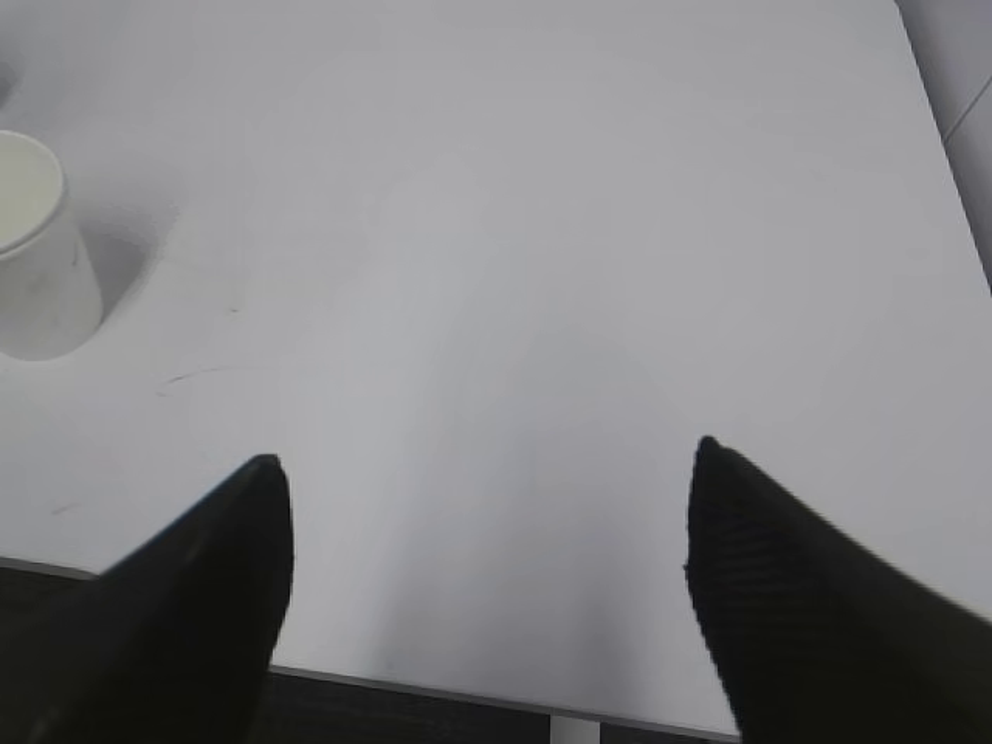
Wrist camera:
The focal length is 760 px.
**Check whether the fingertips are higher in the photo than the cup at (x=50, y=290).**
No.

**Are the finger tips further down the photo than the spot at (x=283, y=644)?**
No.

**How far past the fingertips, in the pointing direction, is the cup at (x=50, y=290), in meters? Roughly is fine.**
Roughly 0.22 m.

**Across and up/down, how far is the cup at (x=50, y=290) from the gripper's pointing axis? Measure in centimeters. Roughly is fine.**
Left: 19 cm, down: 4 cm.

